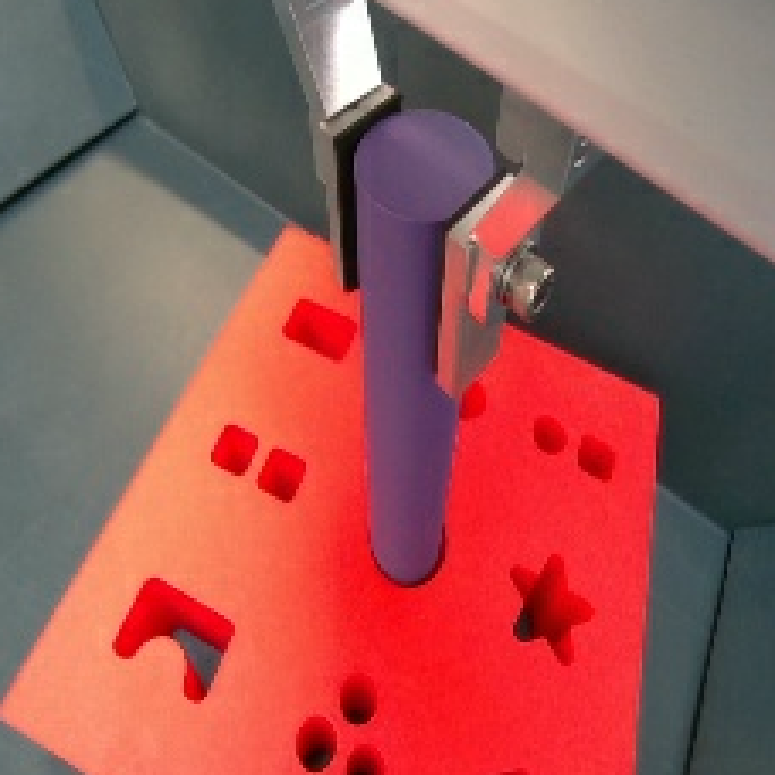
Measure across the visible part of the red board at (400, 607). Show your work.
True size ≈ 22.8 cm
Endpoints: (134, 482), (635, 718)
Size in pixels = √((635 − 134)² + (718 − 482)²) = 554 px
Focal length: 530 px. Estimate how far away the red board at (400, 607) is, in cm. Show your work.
Depth = focal length × true size ÷ size in pixels = 530 × 22.8 ÷ 554 = 21.8 cm
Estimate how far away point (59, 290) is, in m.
0.346
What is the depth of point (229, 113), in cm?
37.5
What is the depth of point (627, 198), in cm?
26.7
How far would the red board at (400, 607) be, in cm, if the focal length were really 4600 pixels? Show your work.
Depth = focal length × true size ÷ size in pixels = 4600 × 22.8 ÷ 554 = 189.3 cm
